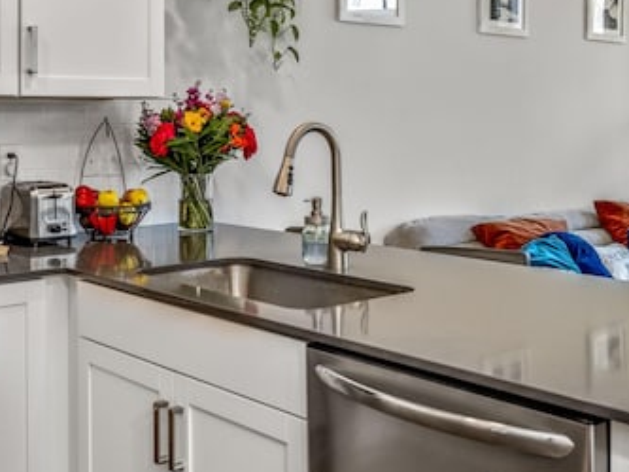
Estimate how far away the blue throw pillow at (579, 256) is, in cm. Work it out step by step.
Edge pixels: (549, 233), (612, 277)
True size ≈ 32.9 cm
Size in the image = √((612 - 549)² + (277 - 233)²) = 77 px
Focal length ≈ 930 px
Depth = focal length · true size / size in the image = 930 · 32.9 / 77 = 397.4 cm
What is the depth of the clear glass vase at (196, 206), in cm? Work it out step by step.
Edge pixels: (195, 174), (195, 231)
True size ≈ 19.9 cm
Size in the image = 231 - 174 = 57 px
Depth = focal length · true size / size in the image = 930 · 19.9 / 57 = 324.7 cm
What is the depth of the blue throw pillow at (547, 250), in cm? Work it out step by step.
Edge pixels: (522, 252), (574, 260)
True size ≈ 21.8 cm
Size in the image = √((574 - 522)² + (260 - 252)²) = 53 px
Depth = focal length · true size / size in the image = 930 · 21.8 / 53 = 382.5 cm
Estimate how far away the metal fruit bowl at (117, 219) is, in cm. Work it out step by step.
Edge pixels: (75, 213), (149, 211)
True size ≈ 23.8 cm
Size in the image = √((149 - 75)² + (213 - 211)²) = 74 px
Depth = focal length · true size / size in the image = 930 · 23.8 / 74 = 299.1 cm
